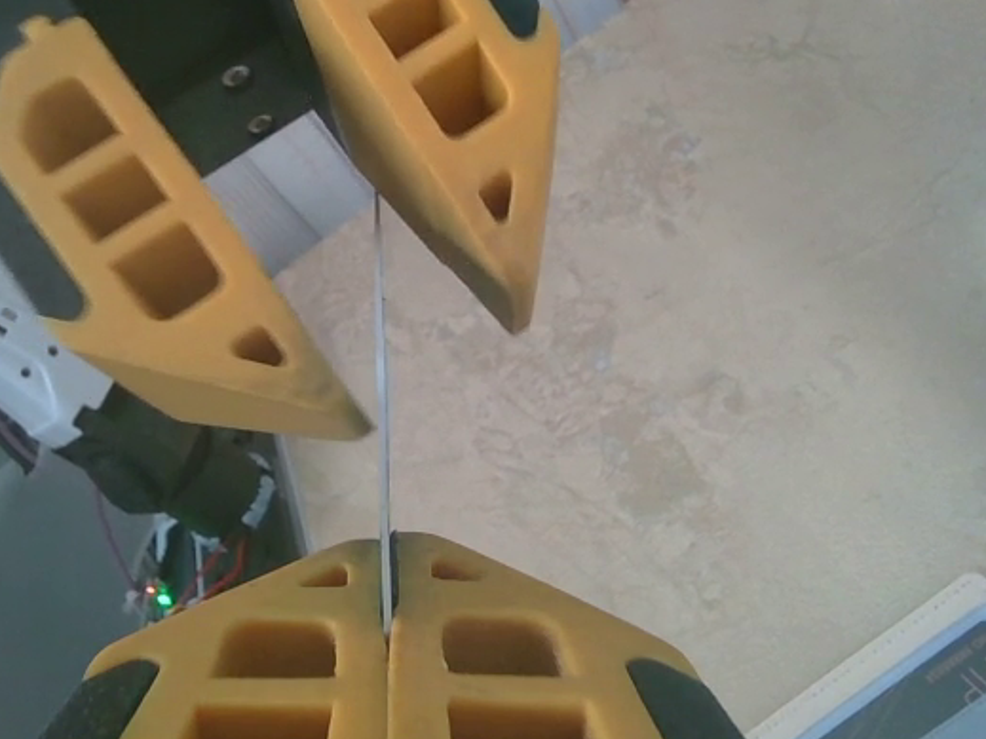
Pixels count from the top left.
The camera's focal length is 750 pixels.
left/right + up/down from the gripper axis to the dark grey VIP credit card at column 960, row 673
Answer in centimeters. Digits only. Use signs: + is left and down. (-19.5, 15.6)
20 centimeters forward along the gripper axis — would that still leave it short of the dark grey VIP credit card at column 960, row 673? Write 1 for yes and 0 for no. 0
